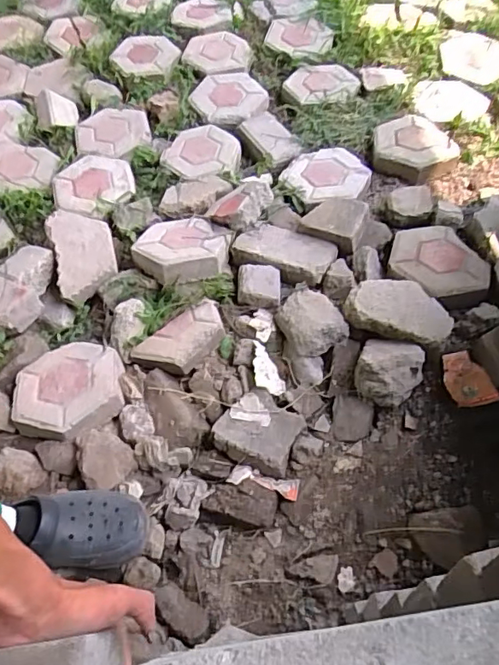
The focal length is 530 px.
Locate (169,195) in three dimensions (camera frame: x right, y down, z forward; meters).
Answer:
(-0.191, -0.328, 1.259)

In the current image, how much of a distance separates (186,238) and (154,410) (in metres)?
0.39

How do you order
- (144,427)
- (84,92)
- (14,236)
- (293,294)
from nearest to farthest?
(144,427), (293,294), (14,236), (84,92)

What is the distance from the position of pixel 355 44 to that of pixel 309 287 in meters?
0.97

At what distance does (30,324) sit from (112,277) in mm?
190

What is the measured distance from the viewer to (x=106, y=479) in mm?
872

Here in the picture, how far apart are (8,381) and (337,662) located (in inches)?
39.37

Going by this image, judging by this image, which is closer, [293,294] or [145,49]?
[293,294]

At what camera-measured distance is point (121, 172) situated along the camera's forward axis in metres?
1.32

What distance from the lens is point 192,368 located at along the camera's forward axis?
40.38 inches

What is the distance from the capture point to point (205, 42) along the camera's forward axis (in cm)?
156.1

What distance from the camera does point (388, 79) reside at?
4.914 feet

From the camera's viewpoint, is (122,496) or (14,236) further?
(14,236)

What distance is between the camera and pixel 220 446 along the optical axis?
93.1 cm

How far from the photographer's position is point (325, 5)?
65.79 inches

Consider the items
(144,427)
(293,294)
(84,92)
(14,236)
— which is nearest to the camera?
(144,427)

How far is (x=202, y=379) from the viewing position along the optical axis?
1.00 meters

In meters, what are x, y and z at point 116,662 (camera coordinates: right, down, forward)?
(-0.109, 0.271, 0.431)

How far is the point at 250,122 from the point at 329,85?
0.27m

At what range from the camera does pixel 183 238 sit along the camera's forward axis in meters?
1.14

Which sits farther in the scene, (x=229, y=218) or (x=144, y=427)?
(x=229, y=218)

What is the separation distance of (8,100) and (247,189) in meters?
0.78

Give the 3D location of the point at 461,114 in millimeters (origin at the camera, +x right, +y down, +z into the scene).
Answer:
(539, -554, 1335)
